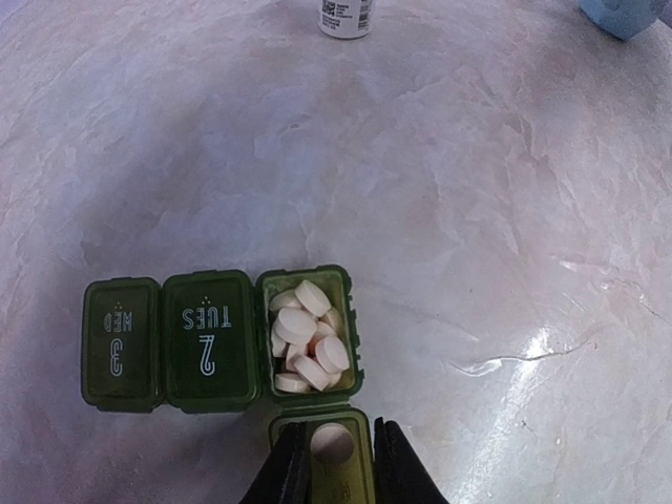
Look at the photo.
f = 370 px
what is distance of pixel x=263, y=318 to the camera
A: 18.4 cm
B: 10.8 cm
B
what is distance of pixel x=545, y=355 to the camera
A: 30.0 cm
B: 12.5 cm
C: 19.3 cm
B
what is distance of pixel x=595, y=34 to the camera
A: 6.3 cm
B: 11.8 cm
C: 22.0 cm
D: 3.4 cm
C
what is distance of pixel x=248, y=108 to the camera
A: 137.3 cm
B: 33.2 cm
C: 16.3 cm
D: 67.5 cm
C
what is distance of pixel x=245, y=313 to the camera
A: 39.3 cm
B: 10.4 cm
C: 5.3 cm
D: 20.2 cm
B
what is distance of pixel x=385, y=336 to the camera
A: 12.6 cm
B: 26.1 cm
A
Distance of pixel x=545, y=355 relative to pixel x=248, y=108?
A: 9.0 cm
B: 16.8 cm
B
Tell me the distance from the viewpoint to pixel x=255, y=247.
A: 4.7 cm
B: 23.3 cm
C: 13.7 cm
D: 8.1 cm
C
